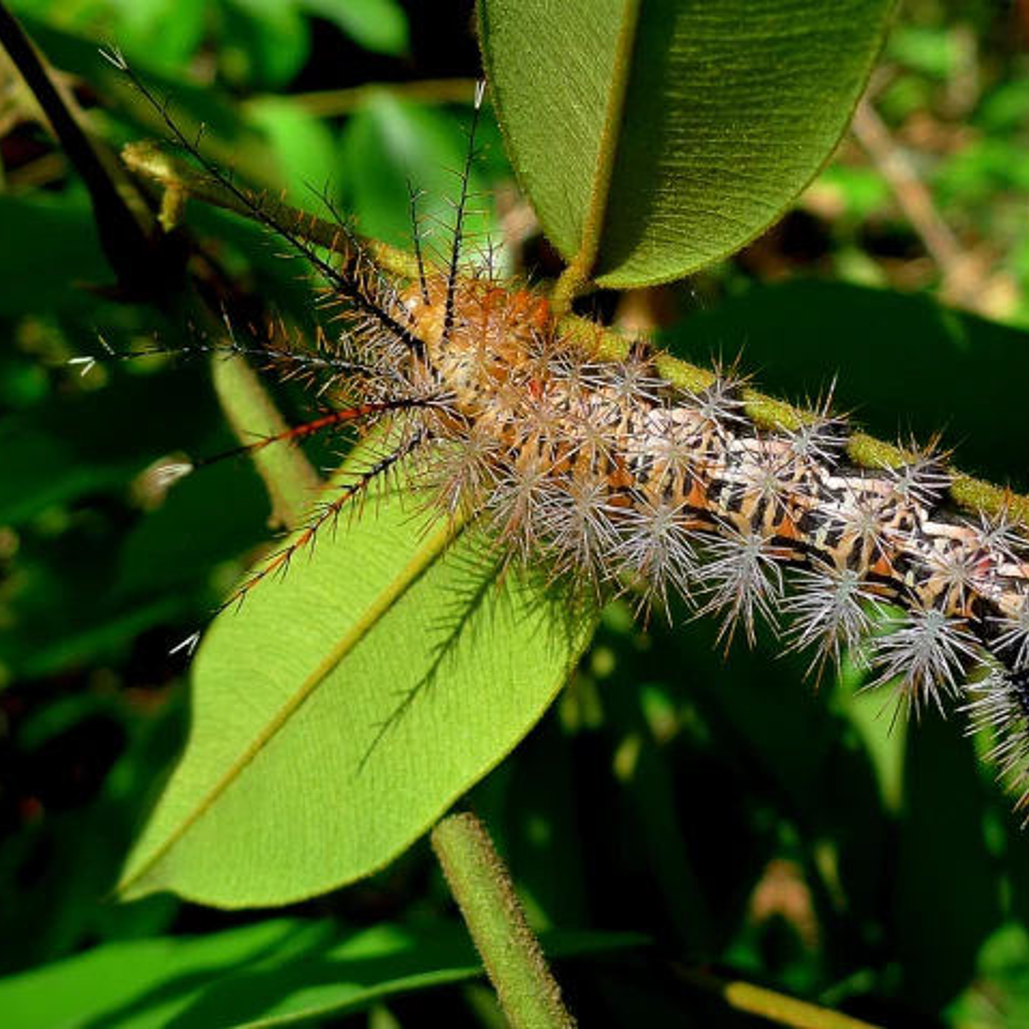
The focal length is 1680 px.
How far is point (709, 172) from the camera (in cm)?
8.6
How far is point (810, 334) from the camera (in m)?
0.114
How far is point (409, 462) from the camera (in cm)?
10.1
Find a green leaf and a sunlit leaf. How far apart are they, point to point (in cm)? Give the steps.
Green leaf: pixel (952, 383), depth ≈ 11.5 cm
Sunlit leaf: pixel (349, 712), depth ≈ 9.7 cm
Gap across the image ≈ 4.3 cm
Depth gap = 11.5 − 9.7 = 1.8 cm
Straight-line distance = √(gap across the image² + depth gap²) = √(4.3² + 1.8²) = 4.7 cm
